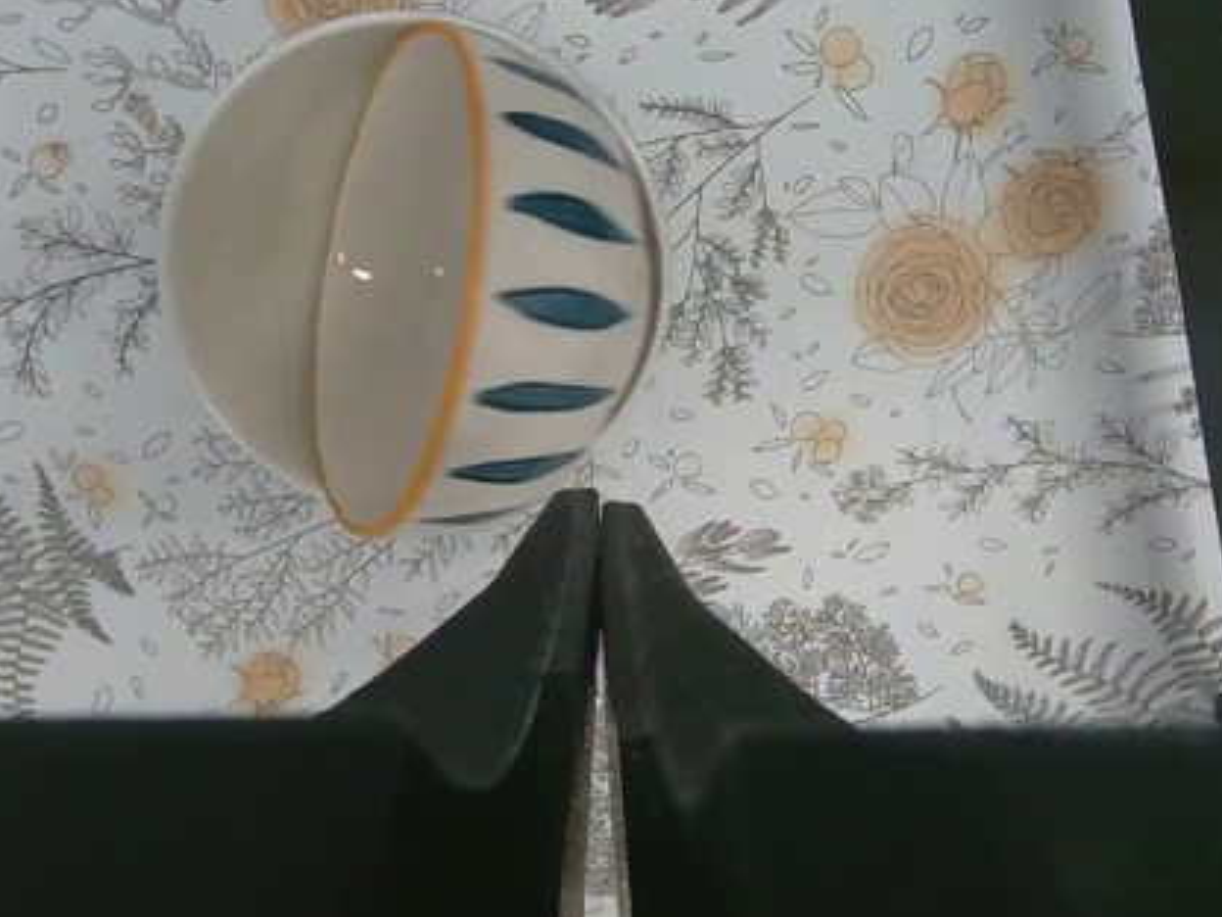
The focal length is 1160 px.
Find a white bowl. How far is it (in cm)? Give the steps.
Position in the image: (257, 186)
Opposite edges: (166, 214), (328, 246)
Apparent size = √((328 − 166)² + (246 − 214)²) = 165 px
True size ≈ 3.5 cm
Distance from the camera = focal length × true size / apparent size = 1160 × 3.5 / 165 = 24.6 cm
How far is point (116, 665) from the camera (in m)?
0.36
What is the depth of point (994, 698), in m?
0.36
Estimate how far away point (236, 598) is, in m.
0.35
